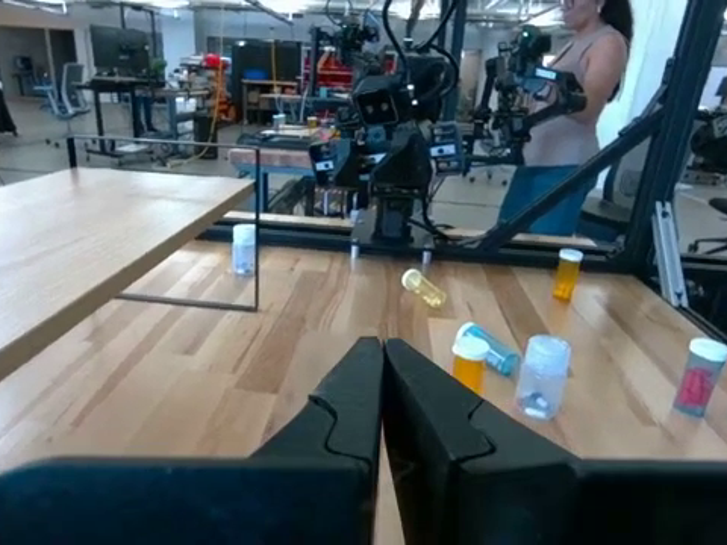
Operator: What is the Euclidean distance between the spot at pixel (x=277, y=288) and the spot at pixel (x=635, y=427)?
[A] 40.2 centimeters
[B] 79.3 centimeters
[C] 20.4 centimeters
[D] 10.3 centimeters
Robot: [A]
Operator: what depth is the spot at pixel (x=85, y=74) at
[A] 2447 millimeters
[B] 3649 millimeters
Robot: [B]
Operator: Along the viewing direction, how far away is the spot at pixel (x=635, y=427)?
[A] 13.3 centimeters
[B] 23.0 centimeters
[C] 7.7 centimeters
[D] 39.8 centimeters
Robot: [D]
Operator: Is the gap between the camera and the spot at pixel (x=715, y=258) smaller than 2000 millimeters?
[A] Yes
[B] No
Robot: [A]
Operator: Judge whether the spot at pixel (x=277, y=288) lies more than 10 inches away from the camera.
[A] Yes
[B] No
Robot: [A]
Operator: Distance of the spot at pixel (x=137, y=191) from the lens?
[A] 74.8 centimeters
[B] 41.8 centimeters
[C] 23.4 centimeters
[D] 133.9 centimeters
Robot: [B]
